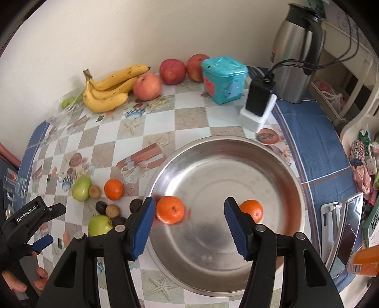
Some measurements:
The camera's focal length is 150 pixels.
> need distance the metal bowl seen at column 279, row 163 to the spot at pixel column 216, row 198
0.114 meters
> depth of the metal bowl seen at column 279, row 163
0.193 meters
> I need the depth offset of the spot at pixel column 240, row 192 relative to the spot at pixel column 205, row 260, please.
0.039 meters
> Which of these is closer to the viewer: the spot at pixel column 207, row 158 or the spot at pixel column 67, row 149?
The spot at pixel column 207, row 158
> In this photo, does the spot at pixel column 216, row 198 lie less than 0.5 meters from the point the shot was taken from?
Yes
> i need the depth for the spot at pixel column 122, row 244
0.063 meters
> Give the depth of the spot at pixel column 246, row 183 relative to the camera.
0.218 meters
> how far the spot at pixel column 246, row 183 from the spot at pixel column 205, row 260
0.135 meters
